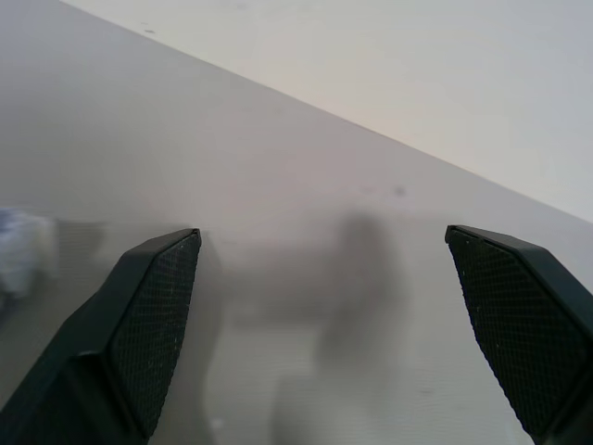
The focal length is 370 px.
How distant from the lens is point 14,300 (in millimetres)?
79

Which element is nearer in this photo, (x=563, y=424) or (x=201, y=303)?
(x=563, y=424)

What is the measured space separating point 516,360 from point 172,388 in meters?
0.075

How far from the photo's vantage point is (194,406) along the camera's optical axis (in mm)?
85

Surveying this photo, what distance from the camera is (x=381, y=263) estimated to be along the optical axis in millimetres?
116

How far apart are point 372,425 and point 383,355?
0.059 ft

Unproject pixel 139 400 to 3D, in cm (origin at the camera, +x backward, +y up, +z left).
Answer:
(-6.3, -3.1, 2.7)

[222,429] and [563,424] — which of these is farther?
[222,429]

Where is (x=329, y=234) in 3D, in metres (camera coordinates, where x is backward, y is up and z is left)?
(-0.117, -0.003, -0.012)

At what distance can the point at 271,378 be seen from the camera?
0.304 ft

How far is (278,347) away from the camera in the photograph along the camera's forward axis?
97 mm

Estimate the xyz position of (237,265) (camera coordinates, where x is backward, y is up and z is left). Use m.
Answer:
(-0.104, -0.012, 0.015)

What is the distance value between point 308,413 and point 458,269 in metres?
0.054

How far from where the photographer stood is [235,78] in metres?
0.141

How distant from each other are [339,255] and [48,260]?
78 mm

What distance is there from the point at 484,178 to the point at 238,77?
0.355ft

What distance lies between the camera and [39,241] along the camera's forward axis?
0.277 feet

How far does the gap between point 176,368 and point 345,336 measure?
4.6 cm

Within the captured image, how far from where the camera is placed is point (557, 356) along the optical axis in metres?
0.062

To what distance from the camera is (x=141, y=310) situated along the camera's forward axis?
2.54 inches

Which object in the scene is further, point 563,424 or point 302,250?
point 302,250
